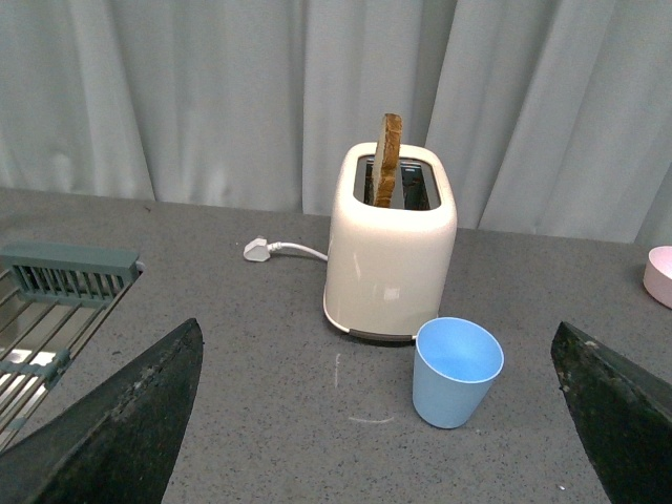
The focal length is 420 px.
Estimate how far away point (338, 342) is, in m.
0.486
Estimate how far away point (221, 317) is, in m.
0.510
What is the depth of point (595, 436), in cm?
8.5
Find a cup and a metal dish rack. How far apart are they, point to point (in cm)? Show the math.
Cup: pixel (458, 364), depth ~ 42.3 cm
Metal dish rack: pixel (61, 289), depth ~ 60.5 cm
Gap in the image plane ~ 52.7 cm
Depth gap = 60.5 - 42.3 = 18.2 cm
Total distance = sqrt(gap in the image plane**2 + depth gap**2) = sqrt(52.7**2 + 18.2**2) = 55.8 cm
